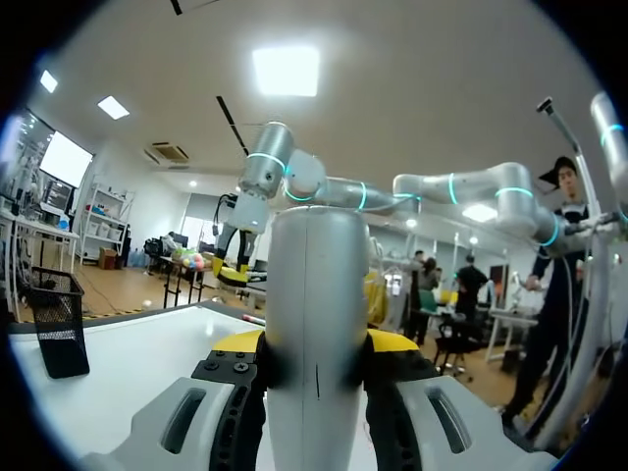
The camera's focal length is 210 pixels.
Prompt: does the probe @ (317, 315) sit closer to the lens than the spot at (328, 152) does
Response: yes

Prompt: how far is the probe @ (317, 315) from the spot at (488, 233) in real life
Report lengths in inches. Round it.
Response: 217

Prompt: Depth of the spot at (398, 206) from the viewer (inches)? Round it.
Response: 25

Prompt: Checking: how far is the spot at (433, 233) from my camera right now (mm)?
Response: 4428

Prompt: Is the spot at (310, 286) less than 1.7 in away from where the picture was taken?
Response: no

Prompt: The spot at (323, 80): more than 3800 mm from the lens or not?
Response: no

